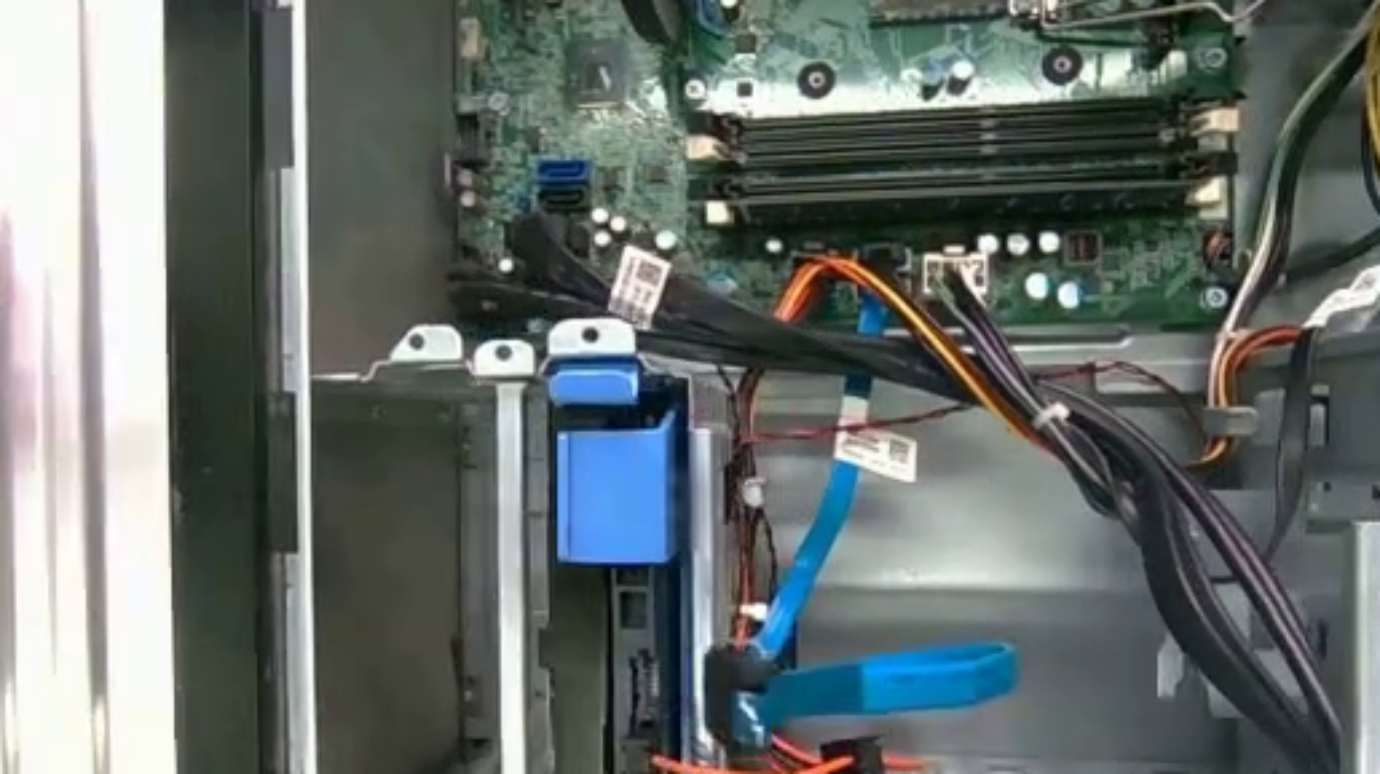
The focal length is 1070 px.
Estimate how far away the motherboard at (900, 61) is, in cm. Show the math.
True size ≈ 24.7 cm
Endpoints: (459, 61), (1239, 61)
Apparent size = 1239 - 459 = 780 px
Distance from the camera = focal length · true size / apparent size = 1070 · 24.7 / 780 = 33.9 cm
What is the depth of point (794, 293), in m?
0.305
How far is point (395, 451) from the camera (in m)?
0.311
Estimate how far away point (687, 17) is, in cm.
33.3
